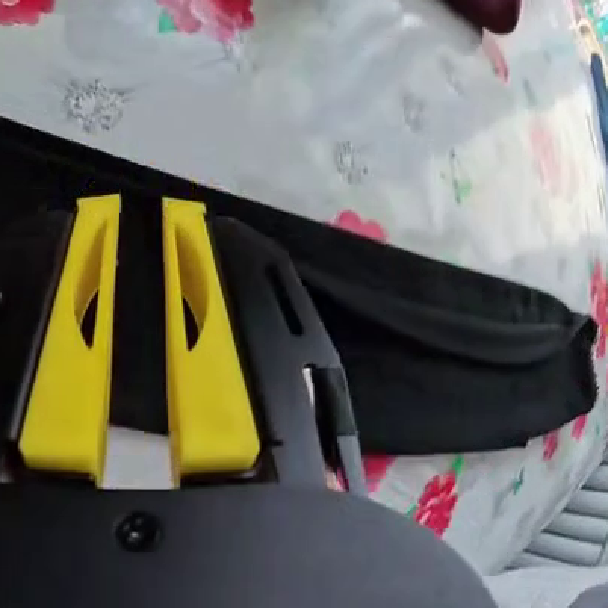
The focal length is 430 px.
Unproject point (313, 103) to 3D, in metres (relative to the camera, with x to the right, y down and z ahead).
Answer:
(0.014, -0.154, 0.315)

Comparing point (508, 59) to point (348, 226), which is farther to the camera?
point (508, 59)

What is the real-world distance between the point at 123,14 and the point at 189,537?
0.941 ft

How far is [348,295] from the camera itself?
323 mm

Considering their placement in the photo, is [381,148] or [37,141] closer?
[37,141]

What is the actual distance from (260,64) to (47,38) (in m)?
0.158

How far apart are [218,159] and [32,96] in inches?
4.86

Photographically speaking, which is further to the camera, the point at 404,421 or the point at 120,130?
the point at 404,421

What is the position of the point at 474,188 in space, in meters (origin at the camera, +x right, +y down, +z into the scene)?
(0.198, -0.117, 0.469)

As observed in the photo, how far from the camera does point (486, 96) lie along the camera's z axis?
0.530m

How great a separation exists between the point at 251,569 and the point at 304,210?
10.64 inches

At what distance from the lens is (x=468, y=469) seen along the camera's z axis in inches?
17.92

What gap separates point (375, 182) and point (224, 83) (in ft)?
0.505

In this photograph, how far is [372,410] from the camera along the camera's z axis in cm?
34.2

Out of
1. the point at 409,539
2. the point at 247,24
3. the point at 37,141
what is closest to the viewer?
the point at 409,539

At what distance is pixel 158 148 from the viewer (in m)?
0.232

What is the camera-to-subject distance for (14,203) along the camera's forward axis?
0.175 meters

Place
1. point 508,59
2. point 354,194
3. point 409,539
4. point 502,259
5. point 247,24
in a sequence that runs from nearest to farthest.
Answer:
point 409,539 < point 247,24 < point 354,194 < point 502,259 < point 508,59

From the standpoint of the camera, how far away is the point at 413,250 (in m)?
0.384

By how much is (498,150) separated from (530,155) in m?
0.129

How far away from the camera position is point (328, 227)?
31.2 centimetres

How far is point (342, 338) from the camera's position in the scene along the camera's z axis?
32.1cm

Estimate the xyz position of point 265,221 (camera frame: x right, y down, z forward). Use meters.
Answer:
(-0.024, -0.053, 0.276)
